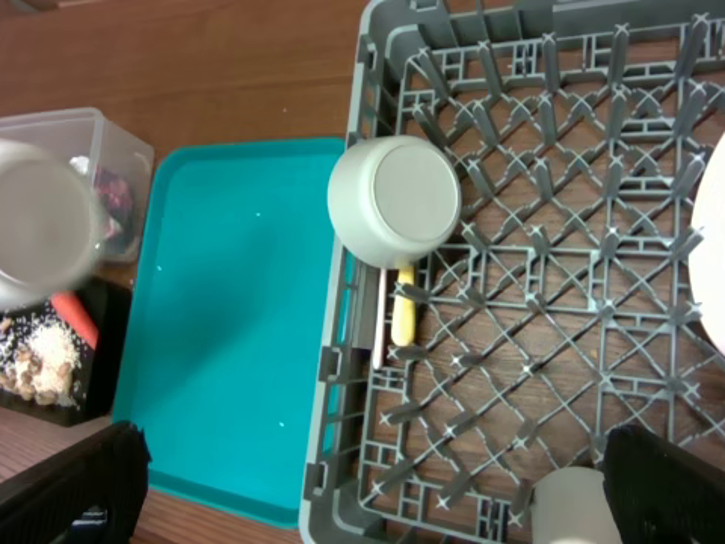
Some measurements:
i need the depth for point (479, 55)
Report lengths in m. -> 0.440 metres from the camera.
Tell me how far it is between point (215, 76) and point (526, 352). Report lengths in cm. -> About 52.8 centimetres apart.
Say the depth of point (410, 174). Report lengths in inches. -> The depth is 15.7 inches.
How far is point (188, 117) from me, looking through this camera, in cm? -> Looks like 66.2 centimetres.
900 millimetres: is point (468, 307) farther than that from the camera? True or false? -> false
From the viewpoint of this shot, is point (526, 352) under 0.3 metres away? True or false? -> false
